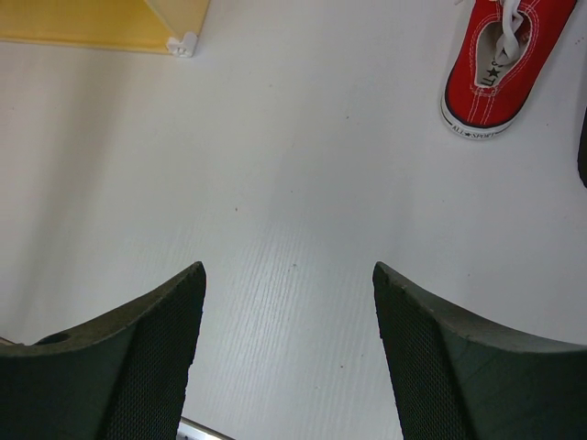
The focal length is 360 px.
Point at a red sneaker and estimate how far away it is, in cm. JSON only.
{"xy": [512, 34], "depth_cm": 27.6}
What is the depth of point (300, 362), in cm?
31.9
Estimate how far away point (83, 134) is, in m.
0.432
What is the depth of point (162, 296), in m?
0.105
